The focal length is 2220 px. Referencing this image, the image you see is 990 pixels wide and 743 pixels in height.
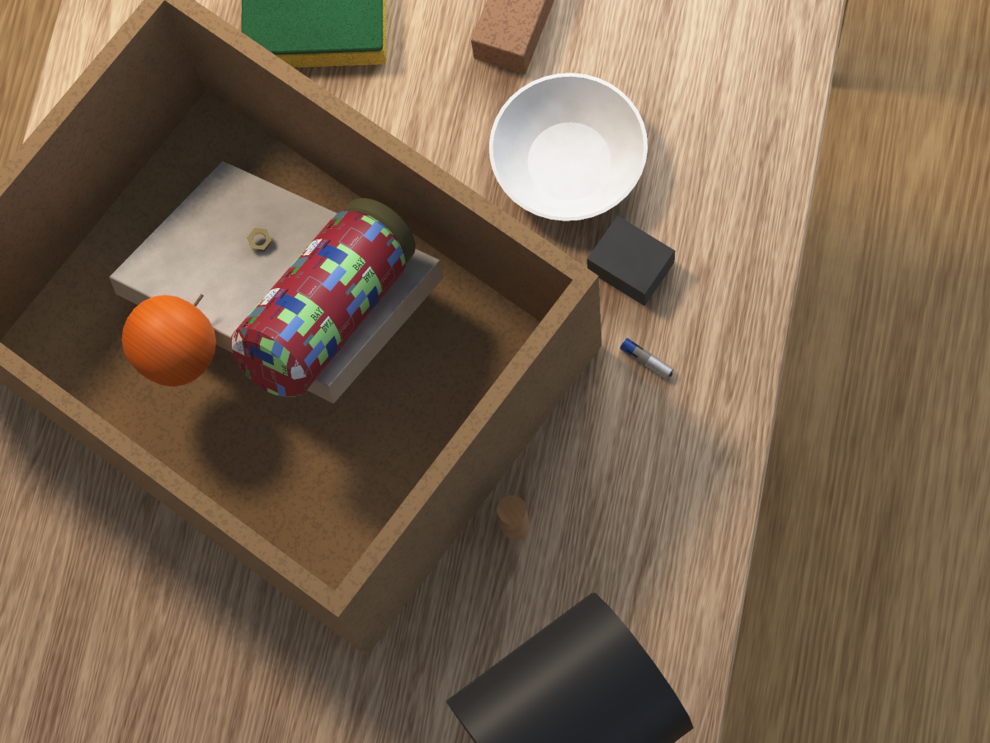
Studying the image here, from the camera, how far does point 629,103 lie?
1740 mm

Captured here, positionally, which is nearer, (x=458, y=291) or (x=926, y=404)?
(x=458, y=291)

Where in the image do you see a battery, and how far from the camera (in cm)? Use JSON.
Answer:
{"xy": [647, 358], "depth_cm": 170.7}

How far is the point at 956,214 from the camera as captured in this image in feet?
8.006

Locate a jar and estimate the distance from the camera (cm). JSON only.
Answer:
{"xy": [322, 298], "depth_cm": 157.2}

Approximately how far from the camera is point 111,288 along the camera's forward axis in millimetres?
1757

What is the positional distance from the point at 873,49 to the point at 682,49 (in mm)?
771

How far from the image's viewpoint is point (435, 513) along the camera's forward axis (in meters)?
1.569

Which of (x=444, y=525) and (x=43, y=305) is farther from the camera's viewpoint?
(x=43, y=305)

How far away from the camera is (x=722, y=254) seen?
173.8cm

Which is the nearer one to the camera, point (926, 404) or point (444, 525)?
point (444, 525)

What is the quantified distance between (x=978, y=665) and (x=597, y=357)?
785mm

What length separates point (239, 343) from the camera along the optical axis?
156.5 centimetres

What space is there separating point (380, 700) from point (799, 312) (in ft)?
3.030

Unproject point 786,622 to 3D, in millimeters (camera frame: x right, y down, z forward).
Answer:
(306, 264, 2326)

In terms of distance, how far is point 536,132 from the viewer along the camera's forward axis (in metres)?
1.770

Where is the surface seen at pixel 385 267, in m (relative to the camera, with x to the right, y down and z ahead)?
(-0.079, -0.076, 1.609)

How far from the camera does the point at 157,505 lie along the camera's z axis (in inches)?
67.27

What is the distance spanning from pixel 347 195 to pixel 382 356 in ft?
0.451
